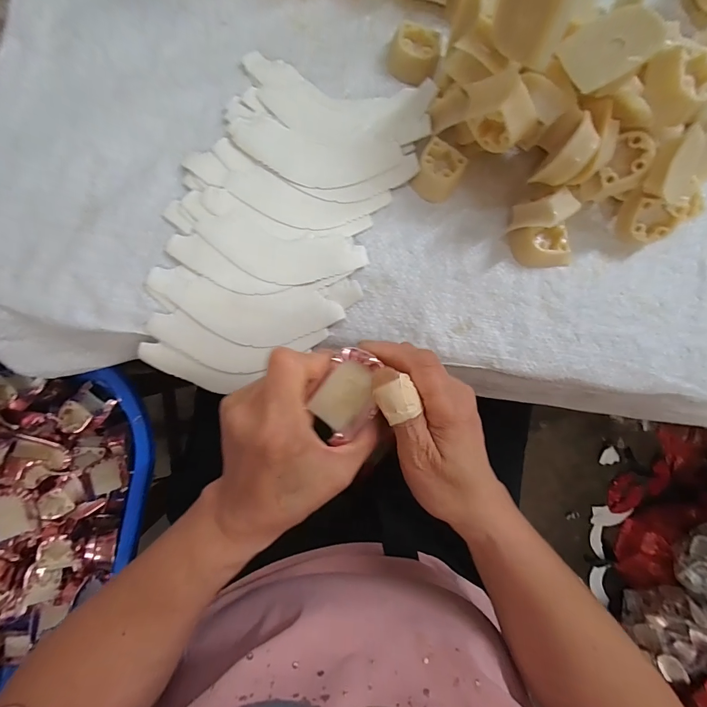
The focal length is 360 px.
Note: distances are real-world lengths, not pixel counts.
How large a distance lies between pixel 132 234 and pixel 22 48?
154mm

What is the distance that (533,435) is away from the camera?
1017 millimetres

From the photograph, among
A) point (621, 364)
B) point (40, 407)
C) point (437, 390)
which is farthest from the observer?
point (40, 407)

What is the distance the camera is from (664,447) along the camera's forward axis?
1020mm

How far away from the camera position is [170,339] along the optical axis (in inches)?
9.85

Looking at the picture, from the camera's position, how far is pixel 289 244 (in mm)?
255

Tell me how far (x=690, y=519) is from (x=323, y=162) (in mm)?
1261

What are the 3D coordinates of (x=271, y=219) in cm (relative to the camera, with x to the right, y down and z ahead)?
(-5.8, -9.5, 25.6)

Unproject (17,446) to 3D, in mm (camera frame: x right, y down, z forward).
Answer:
(-325, 91, 352)

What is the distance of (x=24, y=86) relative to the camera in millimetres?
251

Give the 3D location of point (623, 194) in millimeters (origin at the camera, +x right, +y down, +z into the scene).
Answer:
(207, -121, 278)

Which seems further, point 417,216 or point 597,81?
point 417,216

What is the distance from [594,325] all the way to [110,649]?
37.1 centimetres

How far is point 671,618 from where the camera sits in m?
0.85

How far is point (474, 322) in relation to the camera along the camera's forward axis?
271 mm

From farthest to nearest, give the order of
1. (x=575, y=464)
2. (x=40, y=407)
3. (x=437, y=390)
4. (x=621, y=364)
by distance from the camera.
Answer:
(x=575, y=464) > (x=40, y=407) > (x=621, y=364) > (x=437, y=390)

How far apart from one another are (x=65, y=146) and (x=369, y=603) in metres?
0.37

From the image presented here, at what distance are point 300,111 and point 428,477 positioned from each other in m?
0.27

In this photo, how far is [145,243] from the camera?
0.819ft

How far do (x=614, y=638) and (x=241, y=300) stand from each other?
0.32 metres

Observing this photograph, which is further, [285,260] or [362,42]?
[362,42]

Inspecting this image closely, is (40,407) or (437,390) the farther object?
(40,407)

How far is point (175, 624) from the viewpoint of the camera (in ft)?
0.68
